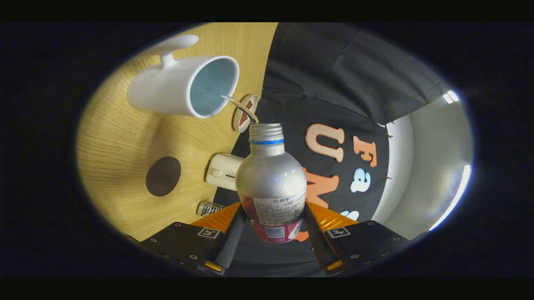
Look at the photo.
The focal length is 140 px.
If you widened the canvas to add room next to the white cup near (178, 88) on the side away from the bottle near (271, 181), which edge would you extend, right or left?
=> left
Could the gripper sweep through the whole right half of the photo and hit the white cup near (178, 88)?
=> no
